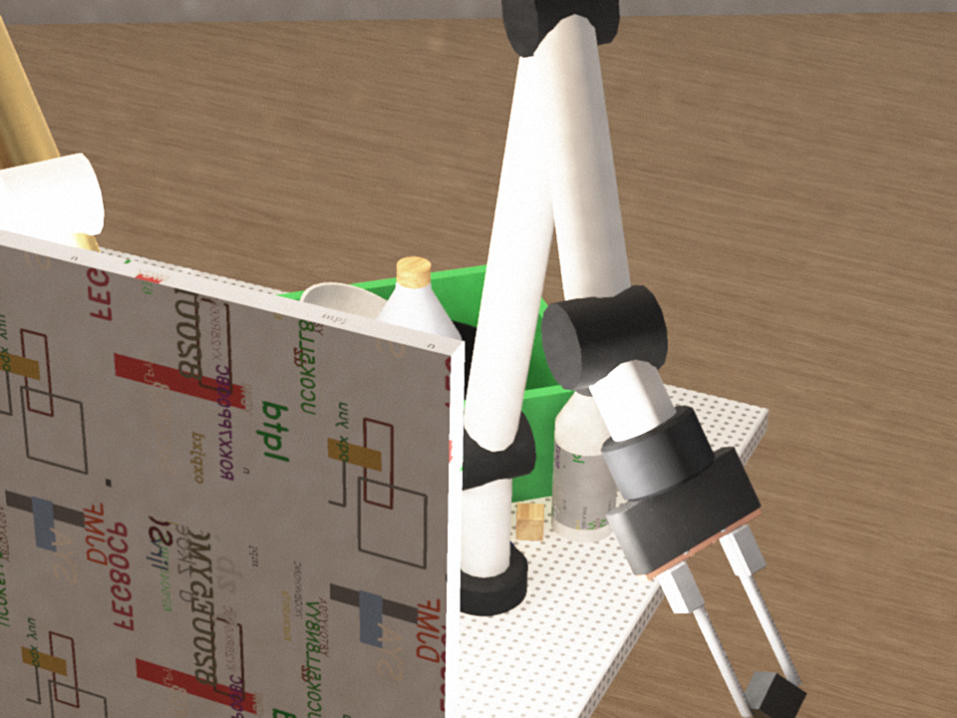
I'd like the distance from the camera to the bottle seen at <581, 472>. I need it in m. No need to be exact. Reply in plain English. Answer: The bottle seen at <581, 472> is at a depth of 2.2 m.
closer one? the point at <481, 349> / the block seen at <774, 696>
Reply in plain English. Answer: Out of the point at <481, 349> and the block seen at <774, 696>, closest to the camera is the block seen at <774, 696>.
Distance to the point at <813, 544> exceeds distance to the point at <365, 328> by how much? I need it in m. No need to be exact. Reply in plain English. Answer: With the point at <365, 328> set to zero depth, the point at <813, 544> sits at 2.1 m.
For this image, determine the depth of the point at <470, 329>. I need it in m. No need to be exact. Reply in plain English. Answer: From the lens, the point at <470, 329> is about 2.4 m away.
Which is closer to where the photo was taken from, the point at <493, 523> or the point at <552, 141>? Reply in plain English. Answer: Comparing the point at <493, 523> with the point at <552, 141>, the nearer to the camera is the point at <552, 141>.
depth of the point at <341, 182>
I need it in m. No need to be exact. Reply in plain English. Answer: The distance between the lens and the point at <341, 182> is 4.7 m.
